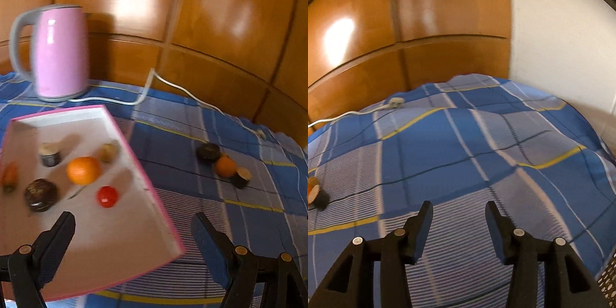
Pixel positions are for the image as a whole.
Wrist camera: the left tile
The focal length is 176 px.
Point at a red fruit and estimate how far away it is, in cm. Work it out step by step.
Position in the image: (107, 196)
Edge pixels: (100, 187), (114, 205)
Apparent size = √((114 − 100)² + (205 − 187)²) = 23 px
Actual size ≈ 2.5 cm
Distance = focal length × actual size ÷ apparent size = 176 × 2.5 ÷ 23 = 19.1 cm
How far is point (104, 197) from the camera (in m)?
0.193
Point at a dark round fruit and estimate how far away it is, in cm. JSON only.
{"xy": [41, 199], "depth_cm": 17.3}
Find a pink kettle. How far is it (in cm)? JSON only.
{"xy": [60, 53], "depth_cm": 30.0}
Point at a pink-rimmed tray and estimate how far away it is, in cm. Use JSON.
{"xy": [159, 206], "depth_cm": 18.7}
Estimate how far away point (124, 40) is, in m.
0.427
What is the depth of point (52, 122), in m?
0.304
